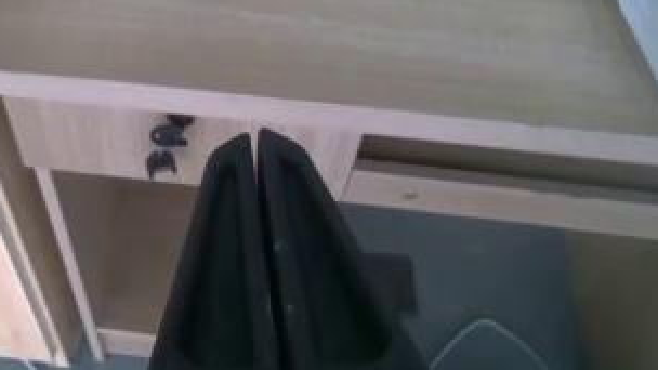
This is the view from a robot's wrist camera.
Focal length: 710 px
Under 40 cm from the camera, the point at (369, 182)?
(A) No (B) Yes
(A)
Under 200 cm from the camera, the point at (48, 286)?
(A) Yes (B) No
(A)
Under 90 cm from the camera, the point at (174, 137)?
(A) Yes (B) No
(A)
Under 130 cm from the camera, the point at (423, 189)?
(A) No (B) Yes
(B)
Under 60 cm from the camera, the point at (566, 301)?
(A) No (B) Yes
(A)
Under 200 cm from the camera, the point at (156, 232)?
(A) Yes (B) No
(A)
